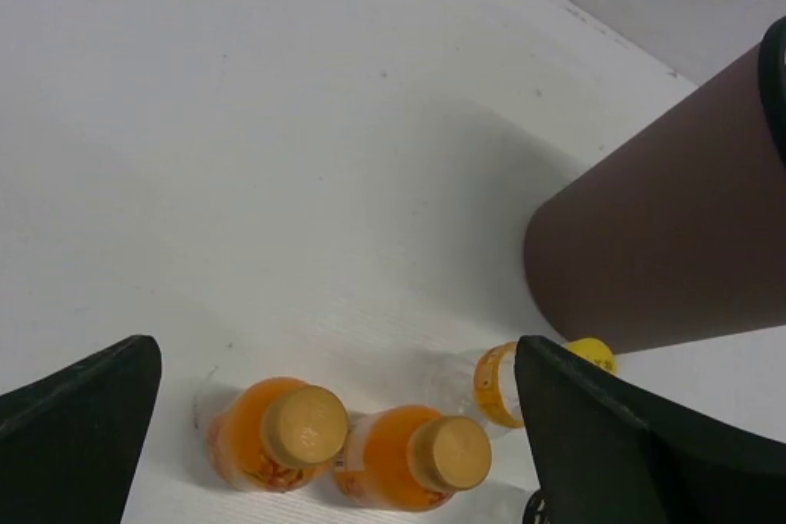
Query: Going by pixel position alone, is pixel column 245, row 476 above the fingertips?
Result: No.
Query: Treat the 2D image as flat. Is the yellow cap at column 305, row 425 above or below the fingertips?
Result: Below.
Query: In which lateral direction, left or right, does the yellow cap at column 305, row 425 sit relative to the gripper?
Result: Left.
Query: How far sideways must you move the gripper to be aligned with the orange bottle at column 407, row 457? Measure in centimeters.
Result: Right by 3.2 centimeters.
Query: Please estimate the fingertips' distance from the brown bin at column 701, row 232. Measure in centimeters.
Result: ~30.6 centimeters.
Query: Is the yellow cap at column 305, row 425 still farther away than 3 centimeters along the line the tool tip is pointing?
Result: Yes.
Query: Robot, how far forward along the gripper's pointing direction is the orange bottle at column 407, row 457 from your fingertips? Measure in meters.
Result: ~0.048 meters.
